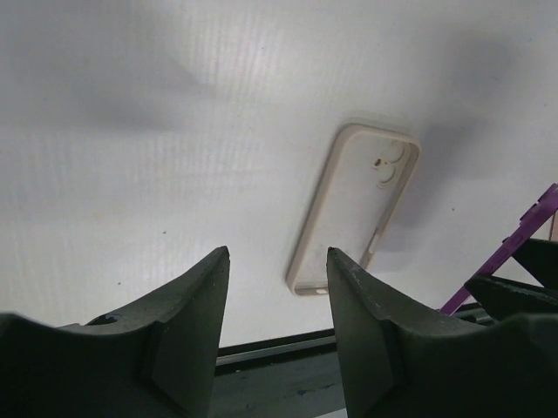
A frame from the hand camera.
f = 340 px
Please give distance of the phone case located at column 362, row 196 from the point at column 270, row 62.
~13.1 centimeters.

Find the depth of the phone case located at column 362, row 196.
~27.5 centimeters.

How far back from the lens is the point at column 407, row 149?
~26.7 centimeters.

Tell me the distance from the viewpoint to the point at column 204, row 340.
~10.1 centimeters.

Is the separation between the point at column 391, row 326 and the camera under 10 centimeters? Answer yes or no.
Yes.

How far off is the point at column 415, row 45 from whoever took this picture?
~22.0 centimeters.

